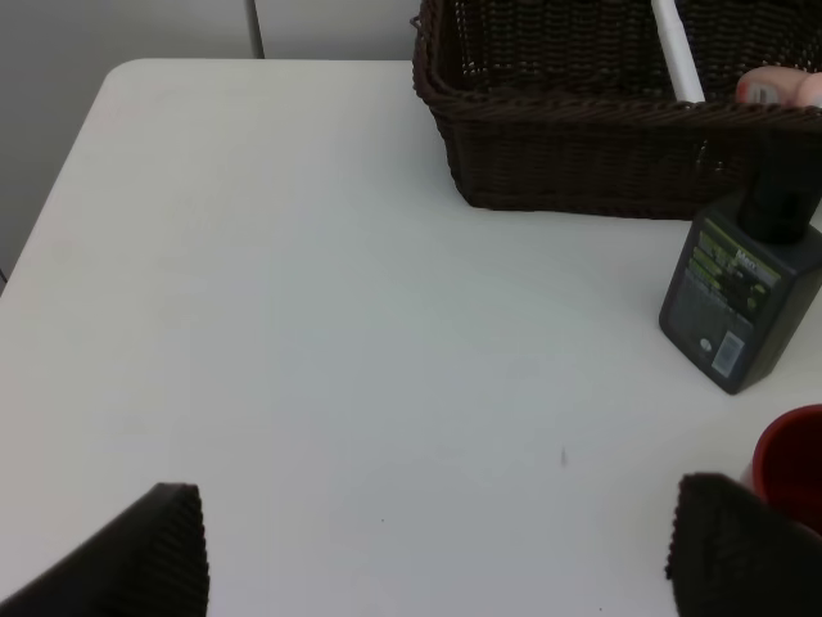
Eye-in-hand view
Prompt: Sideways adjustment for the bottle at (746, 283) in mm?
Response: right: 166

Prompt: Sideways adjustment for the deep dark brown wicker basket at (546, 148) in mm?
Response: right: 81

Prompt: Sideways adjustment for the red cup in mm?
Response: right: 173

